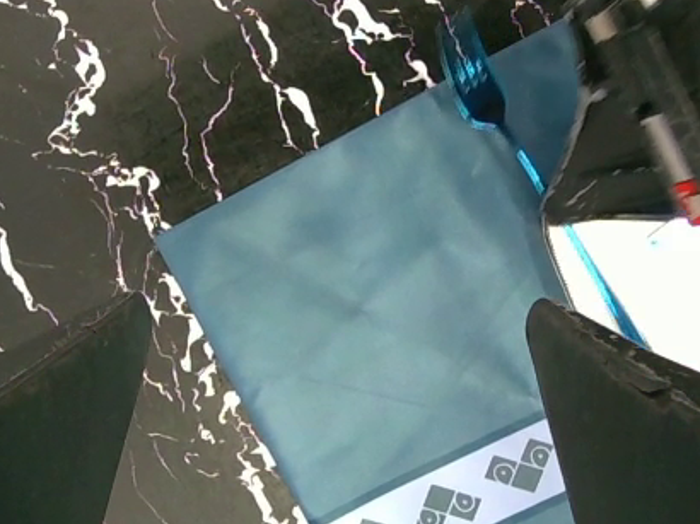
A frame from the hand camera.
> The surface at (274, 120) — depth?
Roughly 0.378 m from the viewpoint.
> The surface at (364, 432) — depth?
Roughly 0.394 m from the viewpoint.
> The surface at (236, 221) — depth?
Roughly 0.383 m from the viewpoint.
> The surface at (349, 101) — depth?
Roughly 0.375 m from the viewpoint.
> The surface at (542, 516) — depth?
Roughly 0.394 m from the viewpoint.
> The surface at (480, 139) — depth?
Roughly 0.370 m from the viewpoint.
